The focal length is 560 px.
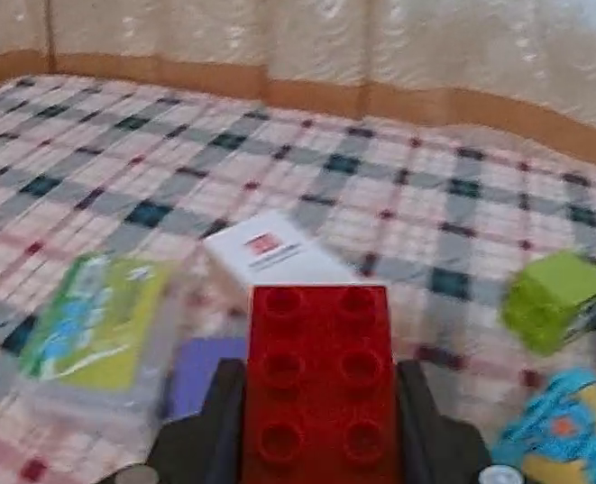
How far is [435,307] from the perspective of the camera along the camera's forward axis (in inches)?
9.91

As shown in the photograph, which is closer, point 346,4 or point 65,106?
point 346,4

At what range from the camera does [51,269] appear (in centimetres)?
25.6

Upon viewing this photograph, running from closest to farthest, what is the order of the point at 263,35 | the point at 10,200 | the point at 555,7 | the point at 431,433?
the point at 431,433, the point at 10,200, the point at 555,7, the point at 263,35

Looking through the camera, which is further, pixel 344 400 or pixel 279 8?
pixel 279 8

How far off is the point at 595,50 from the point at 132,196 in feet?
1.14

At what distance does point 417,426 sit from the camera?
95mm

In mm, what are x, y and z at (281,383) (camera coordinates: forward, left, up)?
(107, 3, -28)

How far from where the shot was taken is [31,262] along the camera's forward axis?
25.9 centimetres

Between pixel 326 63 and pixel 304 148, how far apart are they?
8.1 centimetres

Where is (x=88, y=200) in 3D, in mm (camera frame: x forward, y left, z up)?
(313, 125, 24)

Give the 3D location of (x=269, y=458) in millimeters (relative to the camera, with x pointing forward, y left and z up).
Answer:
(97, 6, -40)

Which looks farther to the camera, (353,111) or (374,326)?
(353,111)

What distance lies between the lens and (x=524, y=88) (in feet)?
1.30

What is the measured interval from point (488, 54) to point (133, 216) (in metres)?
0.29

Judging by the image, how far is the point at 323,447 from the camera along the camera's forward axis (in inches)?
3.94

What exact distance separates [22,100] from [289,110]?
248mm

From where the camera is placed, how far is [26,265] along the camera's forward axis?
0.846 ft

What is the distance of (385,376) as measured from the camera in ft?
0.36

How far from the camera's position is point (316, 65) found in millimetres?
419

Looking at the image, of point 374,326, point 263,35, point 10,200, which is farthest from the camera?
point 263,35

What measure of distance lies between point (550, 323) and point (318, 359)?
0.15 m

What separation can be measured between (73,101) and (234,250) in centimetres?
30.1
